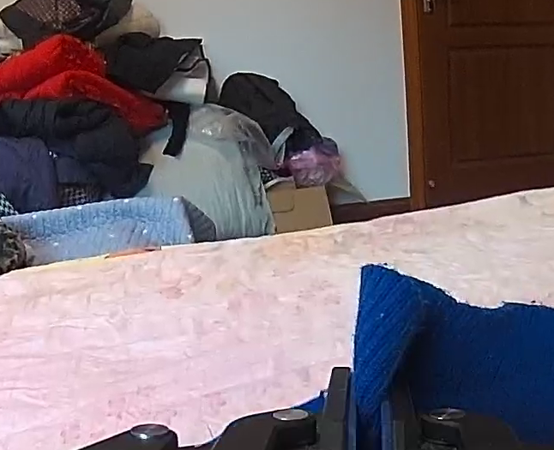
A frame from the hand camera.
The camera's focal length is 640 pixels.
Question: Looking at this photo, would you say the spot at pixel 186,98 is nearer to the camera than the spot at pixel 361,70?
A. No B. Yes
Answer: B

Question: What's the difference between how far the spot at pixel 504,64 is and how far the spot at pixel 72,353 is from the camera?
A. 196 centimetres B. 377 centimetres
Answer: A

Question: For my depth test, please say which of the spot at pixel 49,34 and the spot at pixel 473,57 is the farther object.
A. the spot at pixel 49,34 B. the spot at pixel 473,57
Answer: B

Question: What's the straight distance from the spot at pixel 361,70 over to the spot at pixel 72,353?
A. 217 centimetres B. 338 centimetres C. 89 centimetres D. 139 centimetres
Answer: A

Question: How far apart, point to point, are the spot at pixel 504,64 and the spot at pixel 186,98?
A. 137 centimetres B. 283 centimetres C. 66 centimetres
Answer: A

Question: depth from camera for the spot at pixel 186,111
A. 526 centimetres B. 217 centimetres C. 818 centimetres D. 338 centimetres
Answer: B

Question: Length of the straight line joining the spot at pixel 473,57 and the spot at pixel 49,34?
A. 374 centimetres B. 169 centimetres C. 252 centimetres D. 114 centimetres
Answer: B

